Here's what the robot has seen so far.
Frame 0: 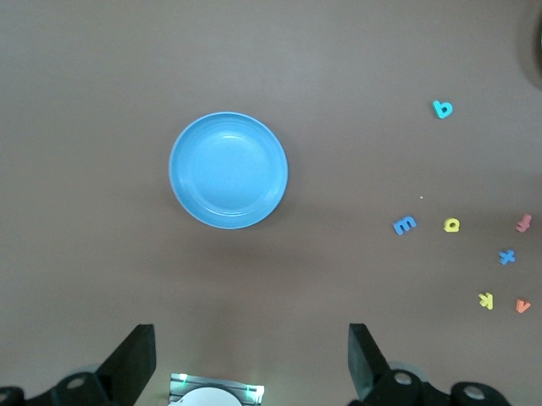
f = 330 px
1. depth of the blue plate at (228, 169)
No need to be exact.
567 mm
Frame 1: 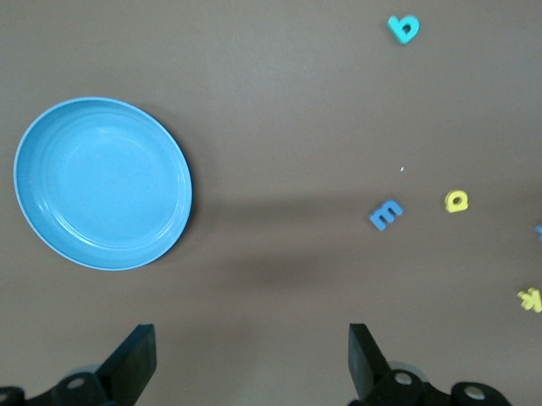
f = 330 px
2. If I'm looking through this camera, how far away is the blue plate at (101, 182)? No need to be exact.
383 mm
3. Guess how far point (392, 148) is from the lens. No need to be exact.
387 mm
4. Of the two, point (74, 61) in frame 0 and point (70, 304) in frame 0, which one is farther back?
point (70, 304) in frame 0
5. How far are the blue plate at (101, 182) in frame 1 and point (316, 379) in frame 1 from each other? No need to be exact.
382 mm
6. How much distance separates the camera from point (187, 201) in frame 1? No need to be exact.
372 mm
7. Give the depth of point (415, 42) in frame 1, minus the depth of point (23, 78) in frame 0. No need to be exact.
-171 mm
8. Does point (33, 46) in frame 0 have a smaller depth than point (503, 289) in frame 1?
nope
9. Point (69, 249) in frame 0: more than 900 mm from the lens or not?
nope
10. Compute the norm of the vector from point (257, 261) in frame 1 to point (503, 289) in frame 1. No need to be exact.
327 mm
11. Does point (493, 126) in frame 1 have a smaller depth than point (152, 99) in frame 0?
yep
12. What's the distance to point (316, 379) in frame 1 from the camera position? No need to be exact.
454 mm
